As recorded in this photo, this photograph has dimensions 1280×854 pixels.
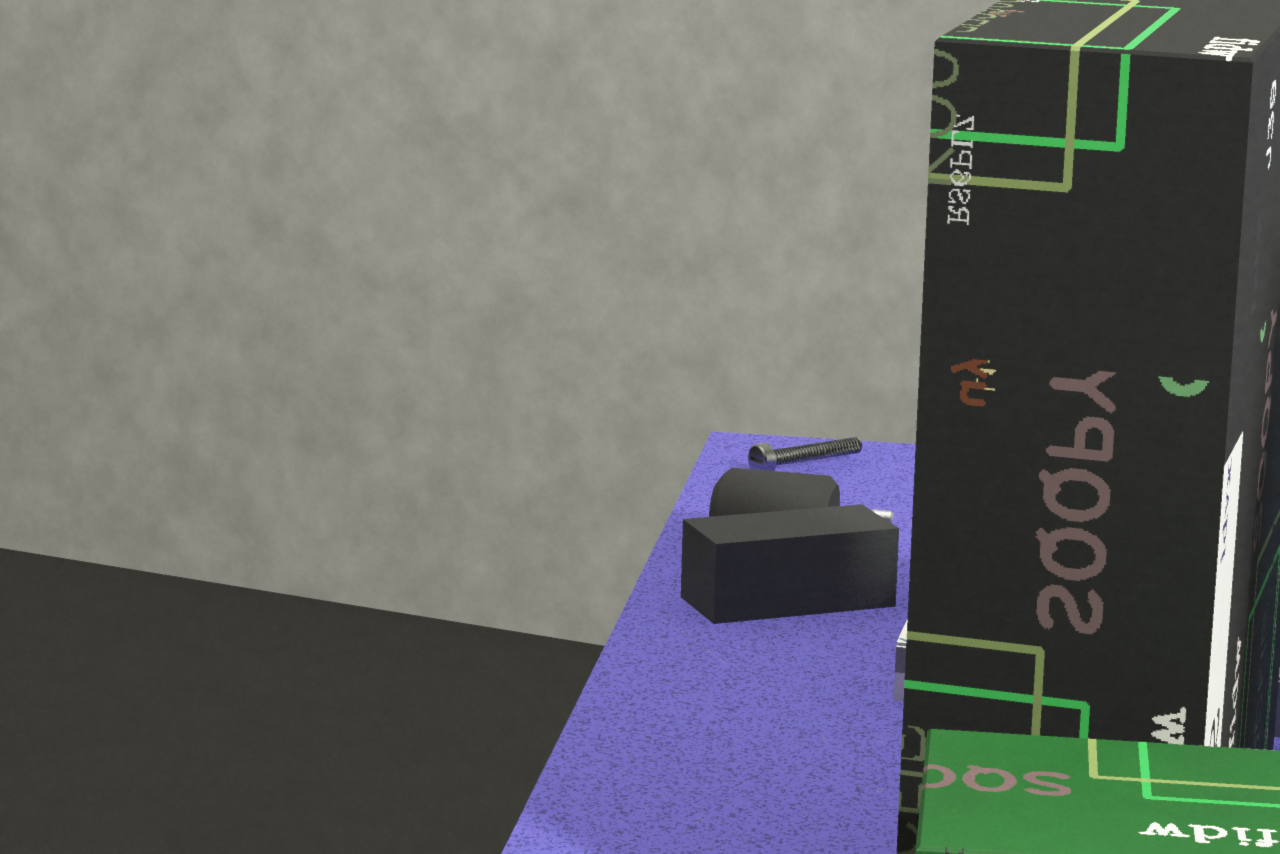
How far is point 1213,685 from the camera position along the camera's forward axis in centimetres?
69.9

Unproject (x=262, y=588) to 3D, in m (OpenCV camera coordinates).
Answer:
(-0.453, 0.194, 3.976)

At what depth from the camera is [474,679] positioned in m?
3.681

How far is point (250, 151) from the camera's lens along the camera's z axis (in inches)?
151.44

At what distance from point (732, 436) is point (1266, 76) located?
539 millimetres

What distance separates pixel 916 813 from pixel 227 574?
332.4 cm

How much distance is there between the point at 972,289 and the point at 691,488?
46.0 centimetres

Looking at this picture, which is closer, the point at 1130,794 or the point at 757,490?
the point at 1130,794

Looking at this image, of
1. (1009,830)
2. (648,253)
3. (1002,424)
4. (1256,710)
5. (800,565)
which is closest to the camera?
(1009,830)

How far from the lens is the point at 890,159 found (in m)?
3.533

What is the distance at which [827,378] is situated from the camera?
3619 millimetres

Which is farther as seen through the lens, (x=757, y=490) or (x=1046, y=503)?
(x=757, y=490)

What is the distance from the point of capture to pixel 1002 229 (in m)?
0.680

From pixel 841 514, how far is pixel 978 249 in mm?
346

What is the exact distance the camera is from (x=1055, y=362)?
2.241ft

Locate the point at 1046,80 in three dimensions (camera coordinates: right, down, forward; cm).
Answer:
(8.2, -7.0, 67.0)

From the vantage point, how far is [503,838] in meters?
3.228
